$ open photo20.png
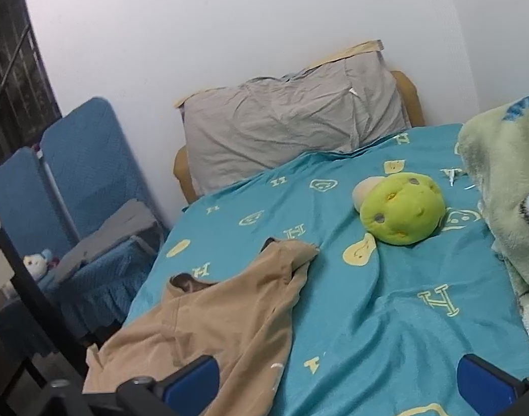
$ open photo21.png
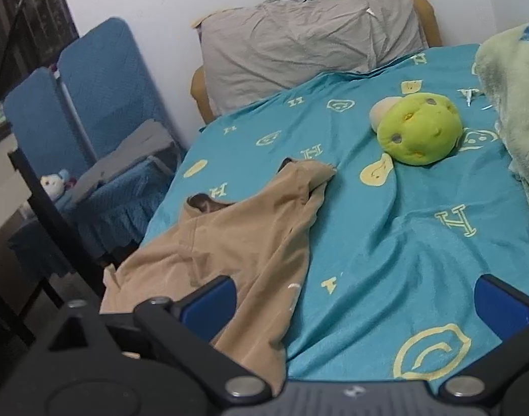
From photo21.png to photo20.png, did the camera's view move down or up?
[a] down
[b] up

b

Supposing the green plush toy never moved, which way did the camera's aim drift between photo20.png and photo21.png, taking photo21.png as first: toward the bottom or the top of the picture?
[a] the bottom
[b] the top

b

